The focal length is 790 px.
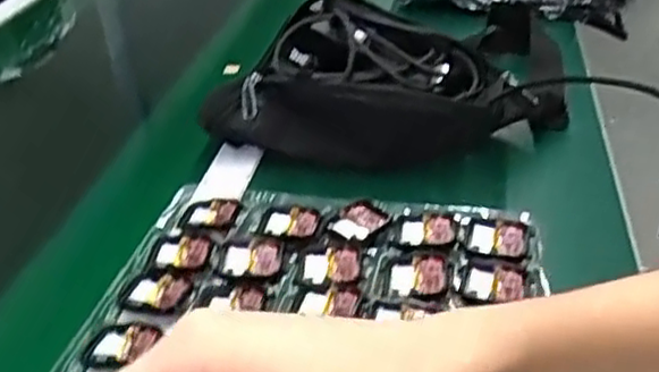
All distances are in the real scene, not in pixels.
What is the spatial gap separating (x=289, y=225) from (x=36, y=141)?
2.643ft

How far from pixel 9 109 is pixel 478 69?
2.721 feet

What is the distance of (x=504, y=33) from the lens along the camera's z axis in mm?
820

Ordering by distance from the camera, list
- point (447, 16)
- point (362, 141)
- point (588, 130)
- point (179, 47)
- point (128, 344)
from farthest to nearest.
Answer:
point (179, 47)
point (447, 16)
point (588, 130)
point (362, 141)
point (128, 344)

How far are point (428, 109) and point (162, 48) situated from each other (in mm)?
985

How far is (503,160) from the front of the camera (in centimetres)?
69.4

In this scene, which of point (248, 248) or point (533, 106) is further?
point (533, 106)

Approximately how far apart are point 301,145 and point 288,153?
0.58 inches

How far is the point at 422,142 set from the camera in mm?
647

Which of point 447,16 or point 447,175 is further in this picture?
point 447,16

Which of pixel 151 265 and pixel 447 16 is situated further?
pixel 447 16

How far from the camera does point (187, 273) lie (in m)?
0.531

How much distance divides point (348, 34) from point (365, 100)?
87mm

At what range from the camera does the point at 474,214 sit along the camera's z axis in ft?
1.839

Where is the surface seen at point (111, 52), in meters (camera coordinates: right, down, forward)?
(-0.404, -0.248, 1.487)

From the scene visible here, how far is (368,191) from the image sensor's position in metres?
0.683

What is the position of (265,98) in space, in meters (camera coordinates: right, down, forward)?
(-0.053, -0.074, 0.666)

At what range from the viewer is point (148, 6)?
146.4cm

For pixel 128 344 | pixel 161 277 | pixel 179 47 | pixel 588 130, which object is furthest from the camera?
pixel 179 47

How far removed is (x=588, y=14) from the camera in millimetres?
902

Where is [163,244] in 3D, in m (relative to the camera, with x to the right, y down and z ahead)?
(-0.116, 0.041, 0.560)

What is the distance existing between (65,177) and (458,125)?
84.2 centimetres

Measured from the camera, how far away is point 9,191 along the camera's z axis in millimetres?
1190
